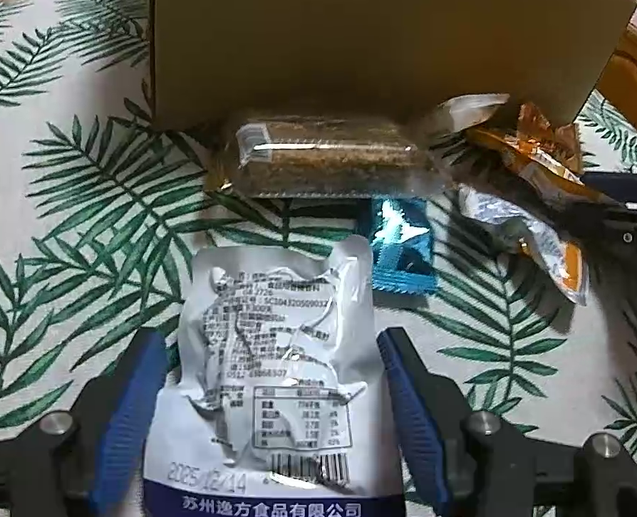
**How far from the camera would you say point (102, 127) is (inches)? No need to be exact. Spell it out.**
seven inches

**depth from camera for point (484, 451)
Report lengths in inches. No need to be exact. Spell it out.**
three inches

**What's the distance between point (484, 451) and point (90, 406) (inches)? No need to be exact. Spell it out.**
three inches

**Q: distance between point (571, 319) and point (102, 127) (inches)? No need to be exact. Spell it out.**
ten inches

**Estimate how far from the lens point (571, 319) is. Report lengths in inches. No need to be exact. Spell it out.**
seven inches

